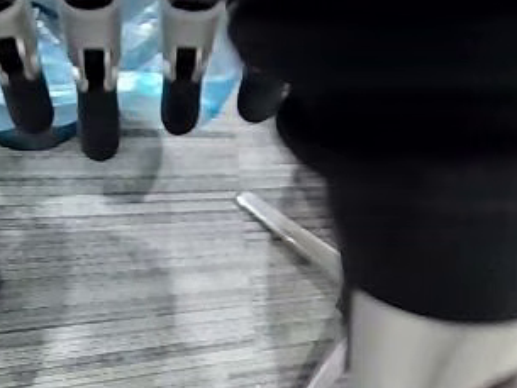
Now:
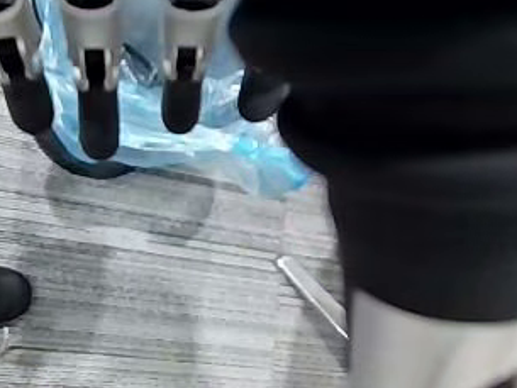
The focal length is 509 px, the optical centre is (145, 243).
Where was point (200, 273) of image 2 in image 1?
[164, 225]
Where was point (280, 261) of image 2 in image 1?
[240, 198]
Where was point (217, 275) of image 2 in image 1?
[181, 224]
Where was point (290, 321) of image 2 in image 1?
[261, 255]
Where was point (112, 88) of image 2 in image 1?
on the gripper
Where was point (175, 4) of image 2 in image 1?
on the gripper
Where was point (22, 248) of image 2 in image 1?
out of view
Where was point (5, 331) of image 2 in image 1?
out of view
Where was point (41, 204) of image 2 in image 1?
out of view
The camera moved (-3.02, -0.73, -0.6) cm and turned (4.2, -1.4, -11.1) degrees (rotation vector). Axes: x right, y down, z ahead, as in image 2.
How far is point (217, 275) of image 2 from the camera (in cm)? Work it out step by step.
Match in image 1: (181, 224)
Lens distortion: small
Corrected for the turn = (181, 224) rotated by (-4.2, 1.4, 11.1) degrees = (193, 270)
Parallax in x = 193 − 217 = -24 px
Pixels from centre = 193 − 145 = 48 px
Depth = (focal length × move right − pixels from centre × move ahead) ÷ parallax = (509 × (-3.02) − 48 × (-0.6)) ÷ (-24) = (-1537.18 − (-28.8)) ÷ (-24) = -1508.38 ÷ (-24) = 62.8 cm
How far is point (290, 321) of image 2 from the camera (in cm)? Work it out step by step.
Match in image 1: (261, 255)
Lens distortion: small
Corrected for the turn = (261, 255) rotated by (-4.2, 1.4, 11.1) degrees = (267, 316)
Parallax in x = 267 − 290 = -23 px
Pixels from centre = 267 − 145 = 122 px
Depth = (focal length × move right − pixels from centre × move ahead) ÷ parallax = (509 × (-3.02) − 122 × (-0.6)) ÷ (-23) = (-1537.18 − (-73.2)) ÷ (-23) = -1463.98 ÷ (-23) = 63.7 cm
